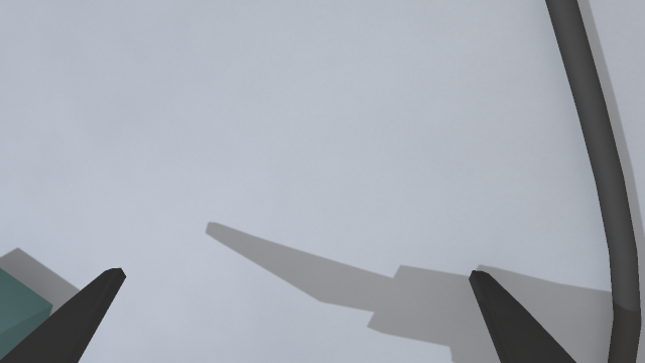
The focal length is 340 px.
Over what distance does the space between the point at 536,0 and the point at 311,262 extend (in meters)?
0.099

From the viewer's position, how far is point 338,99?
104 millimetres

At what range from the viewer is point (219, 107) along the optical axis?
114 mm

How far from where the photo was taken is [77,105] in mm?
127

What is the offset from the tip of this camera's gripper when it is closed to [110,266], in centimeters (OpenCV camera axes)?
(-7.9, 0.7, 3.5)

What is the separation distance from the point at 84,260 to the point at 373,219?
0.402ft

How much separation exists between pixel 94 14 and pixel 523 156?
0.482 feet

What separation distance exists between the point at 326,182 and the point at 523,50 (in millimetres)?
66

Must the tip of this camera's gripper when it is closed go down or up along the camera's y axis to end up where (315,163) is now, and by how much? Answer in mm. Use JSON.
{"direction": "up", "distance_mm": 34}

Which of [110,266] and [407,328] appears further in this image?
[110,266]

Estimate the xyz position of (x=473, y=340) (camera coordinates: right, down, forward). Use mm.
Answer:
(48, 51, 108)

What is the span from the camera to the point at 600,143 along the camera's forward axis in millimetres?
85

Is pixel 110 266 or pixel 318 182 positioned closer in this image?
pixel 318 182

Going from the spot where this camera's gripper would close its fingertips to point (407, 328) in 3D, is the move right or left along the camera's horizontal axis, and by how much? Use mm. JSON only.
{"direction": "right", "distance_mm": 37}

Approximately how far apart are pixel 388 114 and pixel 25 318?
0.548 ft

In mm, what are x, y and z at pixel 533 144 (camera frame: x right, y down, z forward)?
(58, -10, 94)

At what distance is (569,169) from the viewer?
0.093 meters

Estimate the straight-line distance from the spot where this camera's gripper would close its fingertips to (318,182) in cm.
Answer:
3.0

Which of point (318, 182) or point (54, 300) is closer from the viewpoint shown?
point (318, 182)

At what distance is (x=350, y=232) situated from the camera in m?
0.111

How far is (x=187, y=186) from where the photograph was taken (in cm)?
12.3

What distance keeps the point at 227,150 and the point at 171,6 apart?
5.0cm

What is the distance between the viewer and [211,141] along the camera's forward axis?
117mm

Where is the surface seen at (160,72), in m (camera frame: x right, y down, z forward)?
(-0.056, -0.038, 0.116)

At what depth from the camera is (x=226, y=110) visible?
113 millimetres
